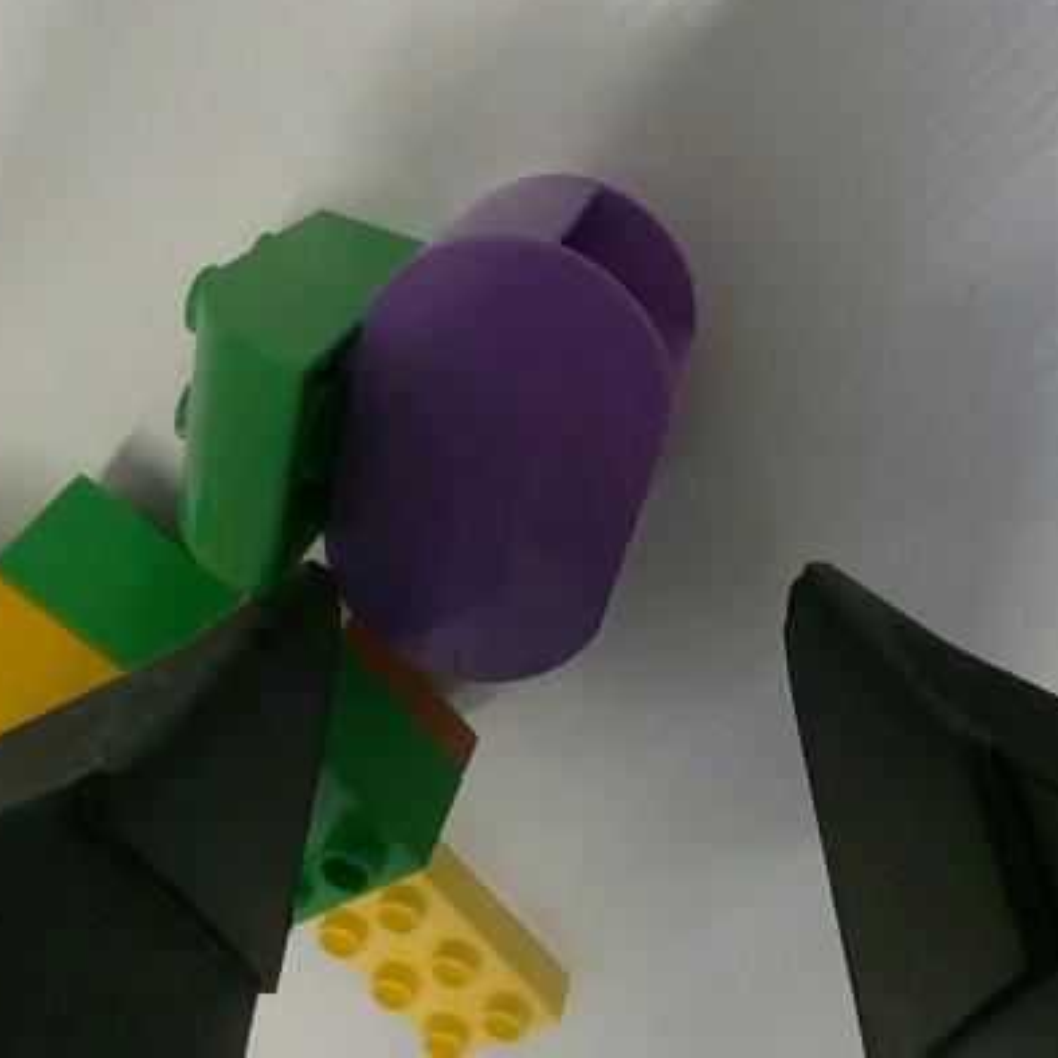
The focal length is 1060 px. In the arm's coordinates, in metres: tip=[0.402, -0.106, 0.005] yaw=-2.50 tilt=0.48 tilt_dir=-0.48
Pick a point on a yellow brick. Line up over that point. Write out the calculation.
Yellow brick: at (449, 962)
Spot straight below the gripper: (586, 525)
Gap right in the picture ≈ -0.024 m
Gap up in the picture ≈ -0.087 m
Picture right, in the arm's axes = (cos(yaw), sin(yaw)) = (cos(-2.50), sin(-2.50)) = (-0.801, -0.598)
Picture up, in the arm's axes = (-sin(yaw), cos(yaw)) = (0.598, -0.801)
Move = gap right * picture right + gap up * picture up = -0.024 * (-0.801, -0.598) + (-0.087) * (0.598, -0.801) = (-0.033, 0.084) m
Target = tip + move = (0.402, -0.106) + (-0.033, 0.084) = (0.369, -0.022) m
Length of the move = sqrt((-0.033)^2 + 0.084^2) = 0.090 m
Lined up to begin with (within 0.02 m)? 0.090 >= 0.02, so no
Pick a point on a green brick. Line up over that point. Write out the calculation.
Green brick: at (92, 562)
Spot straight below the gripper: (586, 525)
Gap right in the picture ≈ -0.071 m
Gap up in the picture ≈ -0.001 m
Picture right, in the arm's axes = (cos(yaw), sin(yaw)) = (cos(-2.50), sin(-2.50)) = (-0.801, -0.598)
Picture up, in the arm's axes = (-sin(yaw), cos(yaw)) = (0.598, -0.801)
Move = gap right * picture right + gap up * picture up = -0.071 * (-0.801, -0.598) + (-0.001) * (0.598, -0.801) = (0.056, 0.043) m
Target = tip + move = (0.402, -0.106) + (0.056, 0.043) = (0.458, -0.063) m
Length of the move = sqrt(0.056^2 + 0.043^2) = 0.071 m
Lined up to begin with (within 0.02 m)? 0.071 >= 0.02, so no
